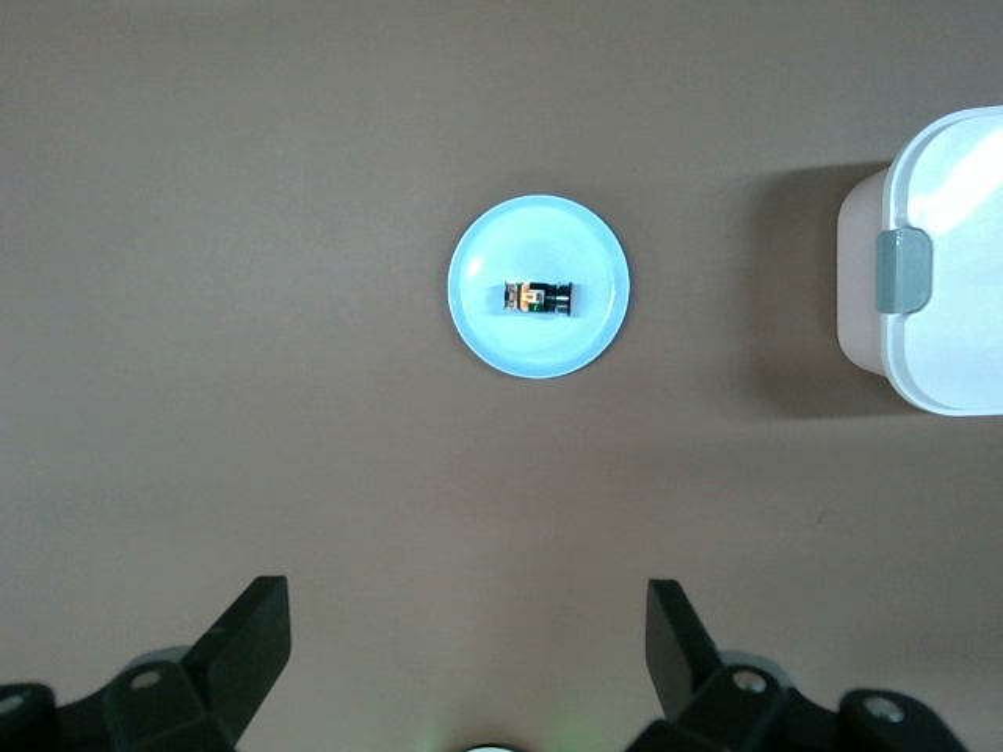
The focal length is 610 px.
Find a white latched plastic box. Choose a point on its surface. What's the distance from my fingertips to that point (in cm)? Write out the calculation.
Where the fingertips would meet: at (468, 612), depth ≈ 16.4 cm
White latched plastic box: at (939, 284), depth ≈ 47.1 cm
Forward = object depth - fingertip depth = 47.1 - 16.4 = 30.7 cm
Right of the fingertips ≈ 34.9 cm
Down from the fingertips ≈ -13.9 cm
Total distance = √(forward² + right² + down²) = √(30.7² + 34.9² + (-13.9)²) = 48.5 cm
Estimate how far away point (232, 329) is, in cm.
66.1
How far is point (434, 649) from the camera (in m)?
0.700
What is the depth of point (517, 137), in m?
0.620
